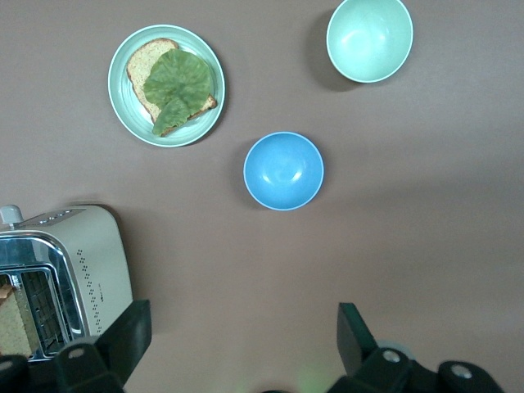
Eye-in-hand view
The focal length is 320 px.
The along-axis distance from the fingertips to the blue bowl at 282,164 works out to 42.9 centimetres.
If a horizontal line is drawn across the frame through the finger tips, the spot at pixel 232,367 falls below it.
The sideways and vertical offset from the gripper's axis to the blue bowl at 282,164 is 4.3 centimetres right and 9.1 centimetres up.
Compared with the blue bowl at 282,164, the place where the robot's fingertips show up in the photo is lower.
